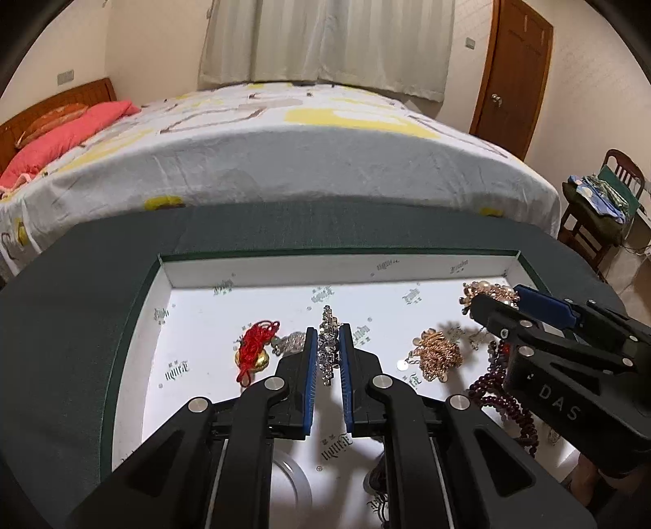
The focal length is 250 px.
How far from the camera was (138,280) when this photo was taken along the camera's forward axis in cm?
19.2

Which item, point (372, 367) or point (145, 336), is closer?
point (372, 367)

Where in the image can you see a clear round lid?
[291, 480]

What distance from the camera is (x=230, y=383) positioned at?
0.131 metres

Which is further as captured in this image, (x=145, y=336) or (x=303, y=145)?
(x=303, y=145)

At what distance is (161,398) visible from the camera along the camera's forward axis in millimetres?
115

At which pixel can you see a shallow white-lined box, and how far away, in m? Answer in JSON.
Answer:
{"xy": [326, 271], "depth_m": 0.184}

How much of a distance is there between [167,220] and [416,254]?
299mm

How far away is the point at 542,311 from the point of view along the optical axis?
121mm

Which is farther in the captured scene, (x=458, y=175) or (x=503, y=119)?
(x=503, y=119)

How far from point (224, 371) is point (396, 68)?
1794 mm

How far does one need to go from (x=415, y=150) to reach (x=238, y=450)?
386 millimetres

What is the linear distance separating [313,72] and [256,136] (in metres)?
1.372

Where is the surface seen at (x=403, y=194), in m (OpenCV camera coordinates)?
(0.111, -0.117, 0.352)

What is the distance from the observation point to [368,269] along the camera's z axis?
189 mm

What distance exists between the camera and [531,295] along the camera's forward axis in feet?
0.426

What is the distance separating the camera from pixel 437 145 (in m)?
0.321

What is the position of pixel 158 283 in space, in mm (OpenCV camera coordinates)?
(-125, 8, 153)

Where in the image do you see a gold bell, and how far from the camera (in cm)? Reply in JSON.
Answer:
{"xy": [254, 352], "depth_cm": 13.6}

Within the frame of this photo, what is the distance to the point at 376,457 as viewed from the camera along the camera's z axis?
0.353ft
